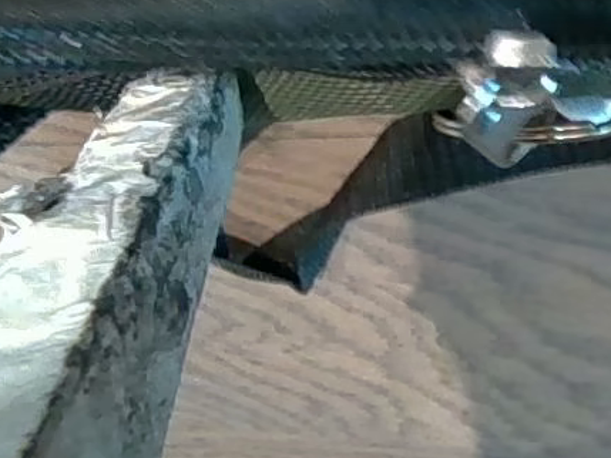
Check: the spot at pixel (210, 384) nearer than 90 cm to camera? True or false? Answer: True.
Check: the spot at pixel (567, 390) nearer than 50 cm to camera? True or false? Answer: True.
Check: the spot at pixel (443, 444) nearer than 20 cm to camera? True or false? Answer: False.
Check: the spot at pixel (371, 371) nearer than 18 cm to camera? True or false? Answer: False.
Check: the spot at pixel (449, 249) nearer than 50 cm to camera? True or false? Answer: True.
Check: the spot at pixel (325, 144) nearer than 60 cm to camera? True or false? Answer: True.
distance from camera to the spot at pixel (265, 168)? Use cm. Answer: 30.2 cm.
